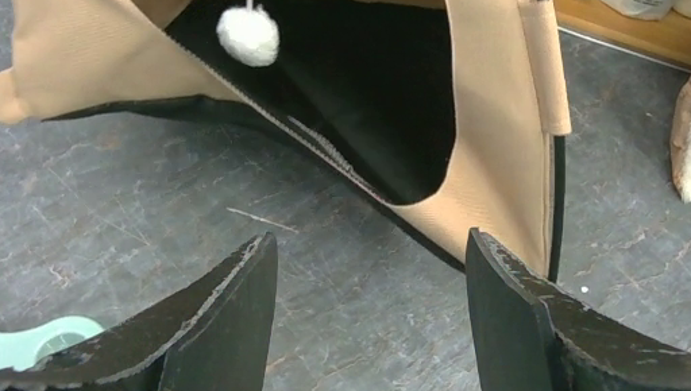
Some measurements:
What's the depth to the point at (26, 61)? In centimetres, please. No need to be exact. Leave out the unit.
36

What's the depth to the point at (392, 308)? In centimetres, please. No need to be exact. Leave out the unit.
51

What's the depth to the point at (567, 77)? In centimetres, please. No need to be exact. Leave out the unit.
72

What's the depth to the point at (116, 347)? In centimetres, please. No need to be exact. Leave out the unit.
8

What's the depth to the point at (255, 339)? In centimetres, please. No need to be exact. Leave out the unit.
12

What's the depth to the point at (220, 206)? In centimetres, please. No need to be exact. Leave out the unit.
55

